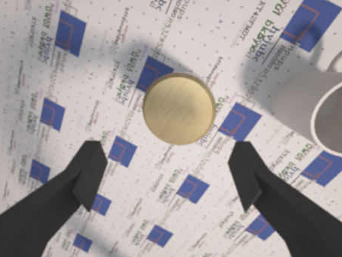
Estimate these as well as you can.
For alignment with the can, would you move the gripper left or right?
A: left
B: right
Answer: B
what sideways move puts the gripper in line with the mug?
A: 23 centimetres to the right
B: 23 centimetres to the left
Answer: A
